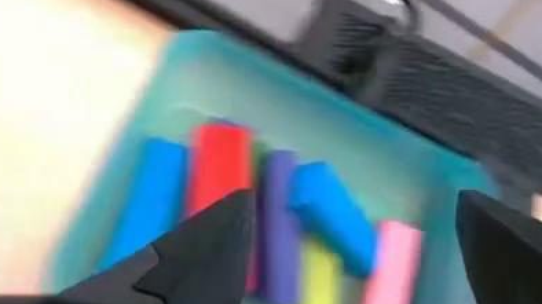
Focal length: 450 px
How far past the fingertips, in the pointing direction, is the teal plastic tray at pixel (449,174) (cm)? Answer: 13.6 centimetres
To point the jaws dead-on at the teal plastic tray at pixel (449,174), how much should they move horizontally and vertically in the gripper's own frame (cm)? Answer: right: 6.7 centimetres, down: 5.9 centimetres
